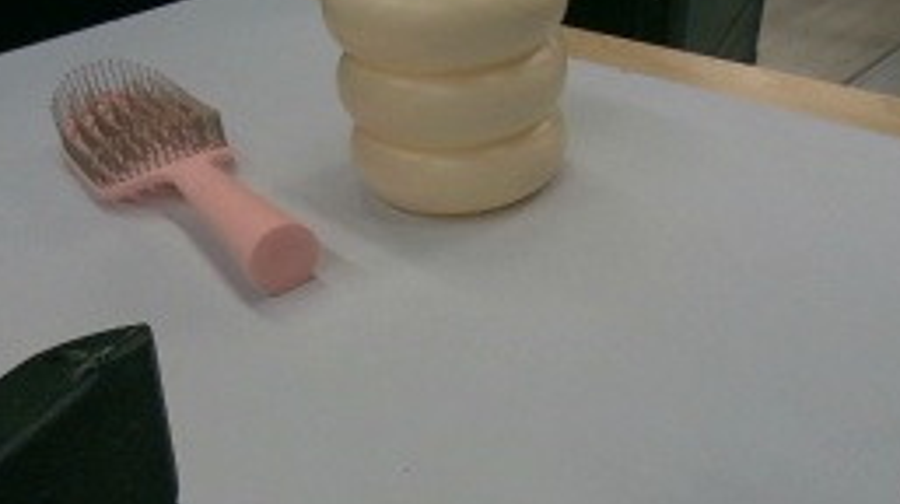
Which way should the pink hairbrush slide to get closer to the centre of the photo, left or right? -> right
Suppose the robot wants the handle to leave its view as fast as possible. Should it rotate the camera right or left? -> right
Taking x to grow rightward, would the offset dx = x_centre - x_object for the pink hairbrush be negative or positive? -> positive
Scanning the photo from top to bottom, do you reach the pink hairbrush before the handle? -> yes
